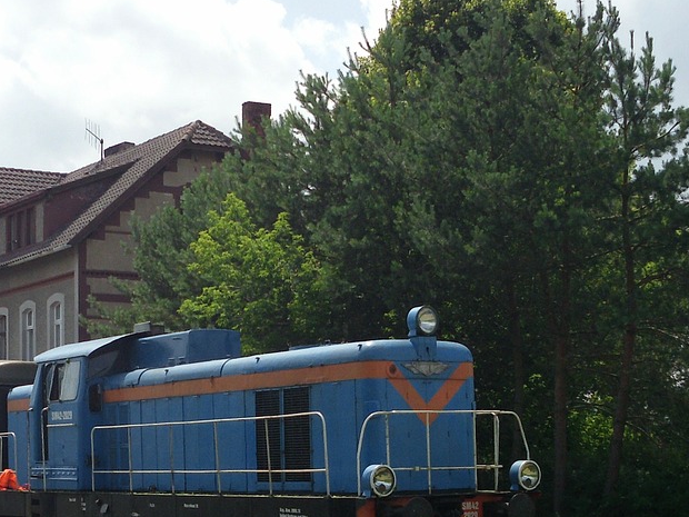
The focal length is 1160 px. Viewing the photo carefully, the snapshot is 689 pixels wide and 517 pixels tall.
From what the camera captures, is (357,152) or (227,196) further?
(227,196)

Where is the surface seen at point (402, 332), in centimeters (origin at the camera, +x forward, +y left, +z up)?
(2219, -110, -142)

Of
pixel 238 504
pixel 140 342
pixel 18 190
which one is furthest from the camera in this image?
pixel 18 190

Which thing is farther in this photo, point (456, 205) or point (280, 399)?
point (456, 205)

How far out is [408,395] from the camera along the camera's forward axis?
14.4 meters

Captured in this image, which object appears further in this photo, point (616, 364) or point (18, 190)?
point (18, 190)

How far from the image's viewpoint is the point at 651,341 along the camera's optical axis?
65.7ft

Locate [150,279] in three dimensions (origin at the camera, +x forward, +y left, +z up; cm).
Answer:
(2847, 479, -51)

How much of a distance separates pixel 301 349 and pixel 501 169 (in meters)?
6.29

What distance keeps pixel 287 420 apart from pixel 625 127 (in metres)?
8.06

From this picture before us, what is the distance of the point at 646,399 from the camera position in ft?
66.0

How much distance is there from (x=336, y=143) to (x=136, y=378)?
7.70m

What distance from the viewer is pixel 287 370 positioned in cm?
1501

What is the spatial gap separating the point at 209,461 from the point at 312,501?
270 cm

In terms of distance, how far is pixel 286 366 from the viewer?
1504cm

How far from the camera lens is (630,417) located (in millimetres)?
20385

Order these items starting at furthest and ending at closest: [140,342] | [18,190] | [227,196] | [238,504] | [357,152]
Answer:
1. [18,190]
2. [227,196]
3. [357,152]
4. [140,342]
5. [238,504]

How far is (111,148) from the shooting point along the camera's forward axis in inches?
1791

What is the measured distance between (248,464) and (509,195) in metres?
6.70

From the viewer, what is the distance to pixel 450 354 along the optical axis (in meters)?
15.0

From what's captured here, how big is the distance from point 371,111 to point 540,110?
436cm

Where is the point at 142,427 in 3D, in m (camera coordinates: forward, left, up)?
(17.01, 3.01, -2.51)

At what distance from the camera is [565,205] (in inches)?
763
